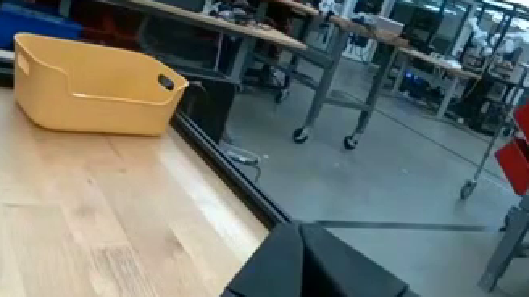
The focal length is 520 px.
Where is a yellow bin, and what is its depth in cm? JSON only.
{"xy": [121, 83], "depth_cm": 75.6}
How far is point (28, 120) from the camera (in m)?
0.606
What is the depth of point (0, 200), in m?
0.433
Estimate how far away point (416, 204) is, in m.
3.566
